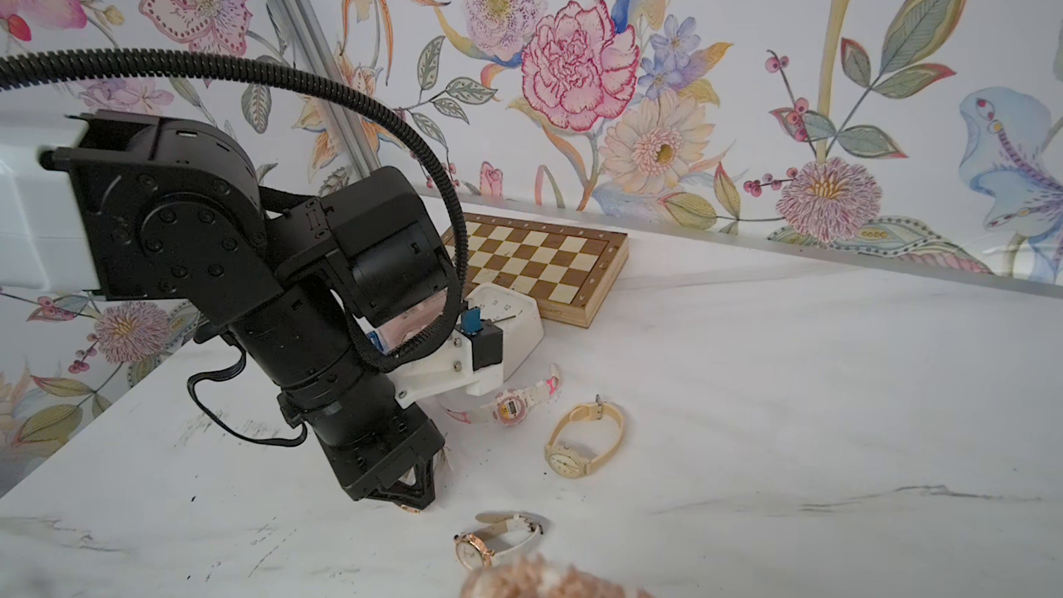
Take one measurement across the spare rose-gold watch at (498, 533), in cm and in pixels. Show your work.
Actual size ~ 6.3 cm
Opposite edges: (457, 558), (528, 516)
Size in the image = sqrt((528 - 457)**2 + (558 - 516)**2) = 82 px
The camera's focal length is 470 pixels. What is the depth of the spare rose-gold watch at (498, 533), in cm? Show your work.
Depth = focal length * actual size / size in the image = 470 * 6.3 / 82 = 36.1 cm
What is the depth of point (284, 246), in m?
0.23
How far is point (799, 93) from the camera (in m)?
0.45
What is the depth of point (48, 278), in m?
0.17
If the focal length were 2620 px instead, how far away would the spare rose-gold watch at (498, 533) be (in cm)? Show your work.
Depth = focal length * actual size / size in the image = 2620 * 6.3 / 82 = 201.3 cm
